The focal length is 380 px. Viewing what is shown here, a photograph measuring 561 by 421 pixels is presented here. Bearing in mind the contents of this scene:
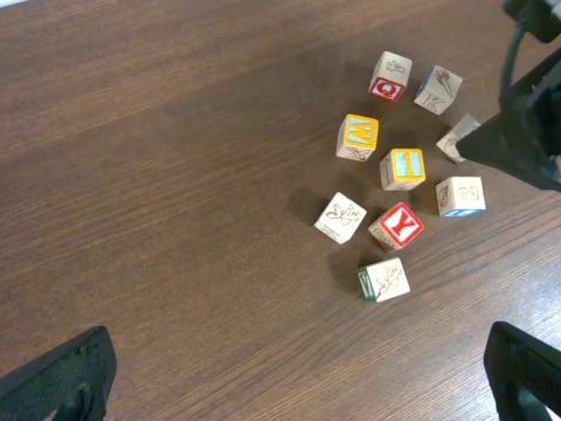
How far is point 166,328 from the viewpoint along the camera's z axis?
31.9 centimetres

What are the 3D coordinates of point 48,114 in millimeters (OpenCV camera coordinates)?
(-211, -88, 357)

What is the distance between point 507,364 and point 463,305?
289 mm

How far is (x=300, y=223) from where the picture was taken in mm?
349

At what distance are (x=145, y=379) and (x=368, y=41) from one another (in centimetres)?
39.0

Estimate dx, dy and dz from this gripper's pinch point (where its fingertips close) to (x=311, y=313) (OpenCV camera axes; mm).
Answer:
(22, 56, 234)

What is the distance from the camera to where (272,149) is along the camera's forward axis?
1.199 ft

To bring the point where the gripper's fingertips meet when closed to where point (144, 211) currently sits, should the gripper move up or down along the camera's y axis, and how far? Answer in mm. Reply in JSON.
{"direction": "up", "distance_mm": 33}

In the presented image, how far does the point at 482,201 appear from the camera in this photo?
0.336 meters

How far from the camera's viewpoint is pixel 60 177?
343 millimetres

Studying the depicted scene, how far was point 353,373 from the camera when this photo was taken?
1.047 feet

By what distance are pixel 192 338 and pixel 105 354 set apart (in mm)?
237

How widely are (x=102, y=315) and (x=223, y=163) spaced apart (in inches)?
6.49

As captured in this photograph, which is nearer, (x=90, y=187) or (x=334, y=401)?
(x=334, y=401)

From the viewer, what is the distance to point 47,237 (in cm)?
33.0

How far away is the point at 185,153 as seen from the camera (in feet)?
1.173

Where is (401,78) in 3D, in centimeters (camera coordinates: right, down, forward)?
(11.7, -12.8, 36.0)

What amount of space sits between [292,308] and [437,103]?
24.6cm

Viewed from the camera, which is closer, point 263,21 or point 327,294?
point 327,294

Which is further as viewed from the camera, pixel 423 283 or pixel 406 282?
pixel 423 283

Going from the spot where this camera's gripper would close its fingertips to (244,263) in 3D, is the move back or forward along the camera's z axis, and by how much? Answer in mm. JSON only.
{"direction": "forward", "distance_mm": 241}

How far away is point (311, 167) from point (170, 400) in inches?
9.15

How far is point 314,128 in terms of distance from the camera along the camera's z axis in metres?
0.375

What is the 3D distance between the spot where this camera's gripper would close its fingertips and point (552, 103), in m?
0.246

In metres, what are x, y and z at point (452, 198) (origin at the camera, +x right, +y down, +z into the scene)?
(0.158, -0.011, 0.337)
